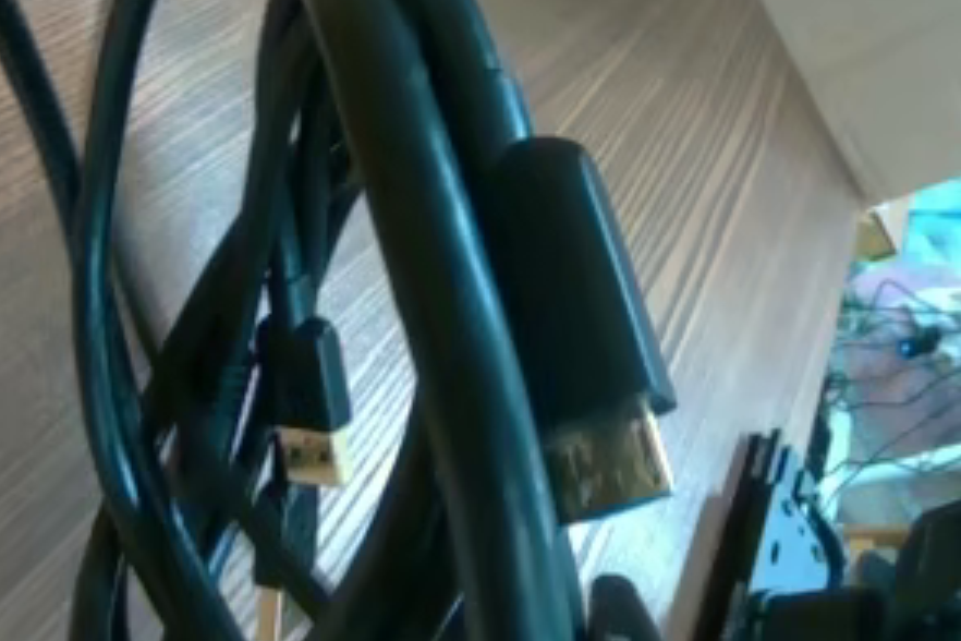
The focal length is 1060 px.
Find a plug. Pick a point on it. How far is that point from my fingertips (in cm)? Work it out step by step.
Where the fingertips would meet: pixel (547, 626), depth ≈ 9.5 cm
Plug: pixel (596, 367), depth ≈ 8.5 cm
Forward = object depth − fingertip depth = 8.5 − 9.5 = -1.0 cm
Right of the fingertips ≈ 0.4 cm
Down from the fingertips ≈ -2.4 cm
Total distance = √(forward² + right² + down²) = √((-1.0)² + 0.4² + (-2.4)²) = 2.6 cm
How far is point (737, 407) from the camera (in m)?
0.64
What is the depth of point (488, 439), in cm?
7.7
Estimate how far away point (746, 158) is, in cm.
76.0
